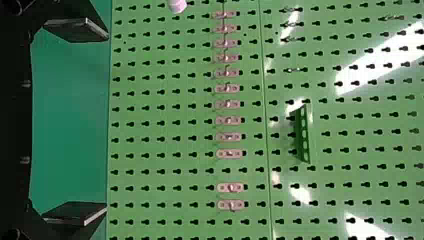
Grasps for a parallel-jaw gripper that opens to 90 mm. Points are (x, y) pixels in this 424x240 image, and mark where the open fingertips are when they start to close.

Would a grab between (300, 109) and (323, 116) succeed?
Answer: No

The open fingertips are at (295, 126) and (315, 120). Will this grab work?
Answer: Yes

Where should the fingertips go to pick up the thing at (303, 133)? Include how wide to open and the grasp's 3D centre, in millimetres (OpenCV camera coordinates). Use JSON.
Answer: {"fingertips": [[295, 130], [318, 136]], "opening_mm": 65, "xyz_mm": [259, 30, 595]}

